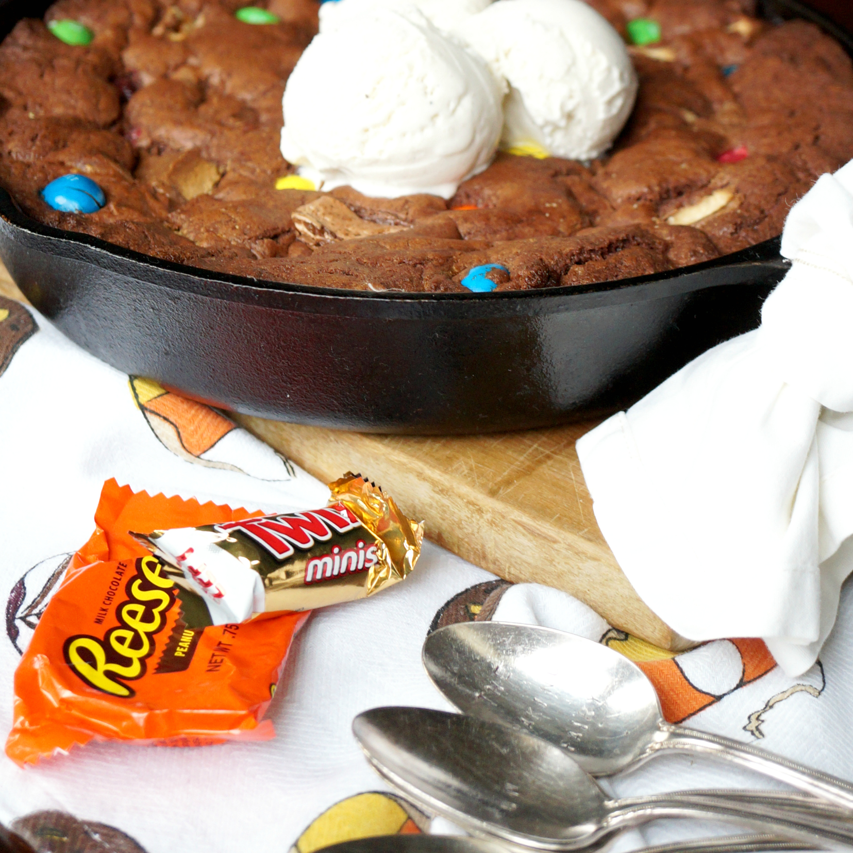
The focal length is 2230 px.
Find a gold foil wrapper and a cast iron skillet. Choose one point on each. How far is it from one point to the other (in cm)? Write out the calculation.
Gold foil wrapper: at (293, 557), depth ≈ 49.4 cm
Cast iron skillet: at (349, 329), depth ≈ 51.6 cm
Gap in the image plane ≈ 5.0 cm
Depth gap = 51.6 − 49.4 = 2.2 cm
Straight-line distance = √(gap in the image plane² + depth gap²) = √(5.0² + 2.2²) = 5.5 cm
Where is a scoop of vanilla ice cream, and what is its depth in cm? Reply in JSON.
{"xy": [390, 106], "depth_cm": 60.1}
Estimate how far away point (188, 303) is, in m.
0.528
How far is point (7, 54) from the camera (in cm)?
68.0
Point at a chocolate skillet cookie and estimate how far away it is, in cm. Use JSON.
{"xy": [515, 220], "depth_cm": 59.9}
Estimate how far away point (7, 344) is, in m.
0.595
